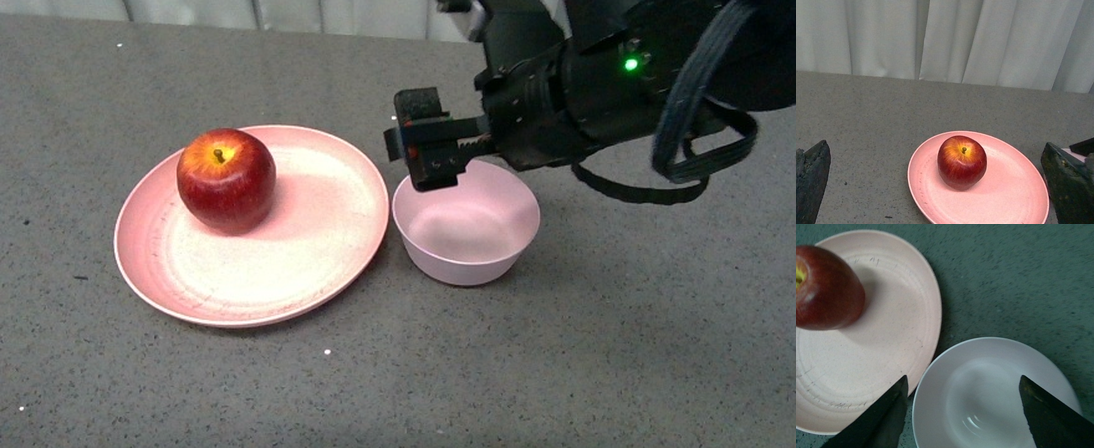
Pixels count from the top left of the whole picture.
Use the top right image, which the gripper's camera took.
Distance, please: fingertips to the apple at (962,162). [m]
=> Roughly 0.299 m
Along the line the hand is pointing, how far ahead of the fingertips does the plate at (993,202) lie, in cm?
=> Roughly 19.3 cm
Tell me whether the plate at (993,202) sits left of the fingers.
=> No
